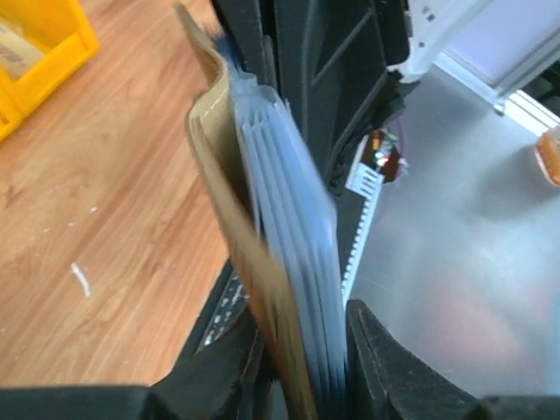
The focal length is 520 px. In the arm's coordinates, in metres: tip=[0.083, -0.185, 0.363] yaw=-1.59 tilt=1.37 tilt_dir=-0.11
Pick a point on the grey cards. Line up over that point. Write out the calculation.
Grey cards: pixel (289, 191)
Where the gripper would land: (131, 416)
Offset right in the image ≈ -0.030 m, after correcting for the viewing angle (in raw pixels, the point is right of the landing spot)
Offset up in the image ≈ -0.004 m
Image right, in the arm's axes = (cos(yaw), sin(yaw)) = (cos(-1.59), sin(-1.59)) = (-0.019, -1.000)
Image up, in the arm's axes = (-sin(yaw), cos(yaw)) = (1.000, -0.019)
Move = offset right × image right + offset up × image up = -0.030 × (-0.019, -1.000) + (-0.004) × (1.000, -0.019) = (-0.003, 0.030) m
Target = tip + move = (0.083, -0.185) + (-0.003, 0.030) = (0.080, -0.155) m
Length of the move = √((-0.003)² + 0.030²) = 0.030 m
Lined up to begin with (within 0.02 m)? 0.030 ≥ 0.02, so no
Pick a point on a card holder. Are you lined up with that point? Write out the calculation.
Card holder: pixel (211, 131)
Where the gripper would land: (131, 416)
Offset right in the image ≈ -0.044 m, after correcting for the viewing angle (in raw pixels, the point is right of the landing spot)
Offset up in the image ≈ 0.011 m
Image right, in the arm's axes = (cos(yaw), sin(yaw)) = (cos(-1.59), sin(-1.59)) = (-0.019, -1.000)
Image up, in the arm's axes = (-sin(yaw), cos(yaw)) = (1.000, -0.019)
Move = offset right × image right + offset up × image up = -0.044 × (-0.019, -1.000) + 0.011 × (1.000, -0.019) = (0.012, 0.044) m
Target = tip + move = (0.083, -0.185) + (0.012, 0.044) = (0.095, -0.141) m
Length of the move = √(0.012² + 0.044²) = 0.046 m
Lined up (within 0.02 m)? 0.046 ≥ 0.02, so no
